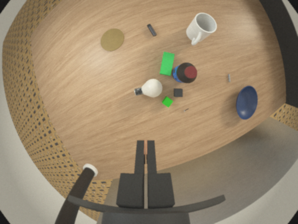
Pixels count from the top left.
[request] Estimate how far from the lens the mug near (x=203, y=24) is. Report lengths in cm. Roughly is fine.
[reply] ~26 cm
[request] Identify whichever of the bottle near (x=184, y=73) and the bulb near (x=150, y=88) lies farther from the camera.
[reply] the bulb
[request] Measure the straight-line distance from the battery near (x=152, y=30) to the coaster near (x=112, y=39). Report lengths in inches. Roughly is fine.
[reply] ~6 in
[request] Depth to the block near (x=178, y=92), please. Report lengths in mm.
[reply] ~349 mm
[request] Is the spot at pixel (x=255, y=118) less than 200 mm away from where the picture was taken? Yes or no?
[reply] no
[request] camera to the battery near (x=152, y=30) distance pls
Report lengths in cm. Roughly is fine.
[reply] ~30 cm
